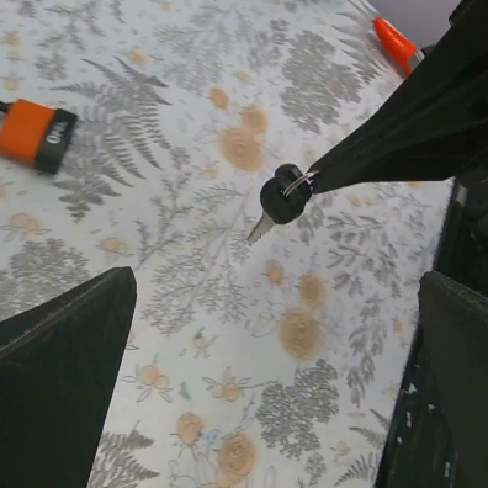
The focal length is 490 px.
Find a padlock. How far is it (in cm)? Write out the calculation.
Pixel: (33, 136)
Opposite edges: (3, 155), (21, 100)
Size in pixels = sqrt((21 - 3)^2 + (155 - 100)^2) = 58 px
Real size ≈ 4.0 cm
Distance from the camera = focal length * real size / size in pixels = 490 * 4.0 / 58 = 33.8 cm
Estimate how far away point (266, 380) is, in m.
0.362
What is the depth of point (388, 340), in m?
0.441
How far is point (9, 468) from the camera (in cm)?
8.2
